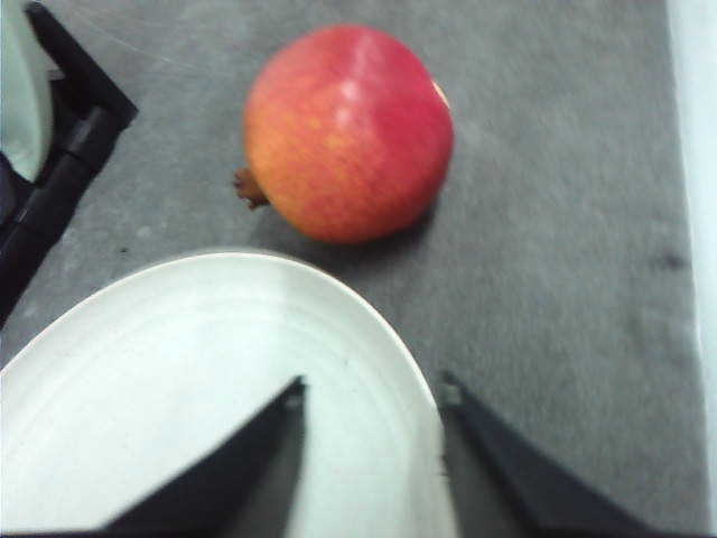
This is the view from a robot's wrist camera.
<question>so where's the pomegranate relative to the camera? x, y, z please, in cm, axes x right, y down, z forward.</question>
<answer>-0.8, -4.7, 17.1</answer>
